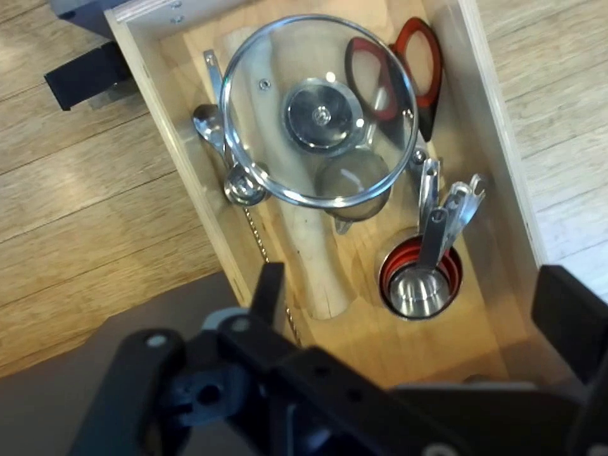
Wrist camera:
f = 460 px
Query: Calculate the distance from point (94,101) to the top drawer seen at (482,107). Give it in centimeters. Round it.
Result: 93
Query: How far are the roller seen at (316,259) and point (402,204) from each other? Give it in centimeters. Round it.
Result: 11
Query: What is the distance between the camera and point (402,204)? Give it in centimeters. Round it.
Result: 47
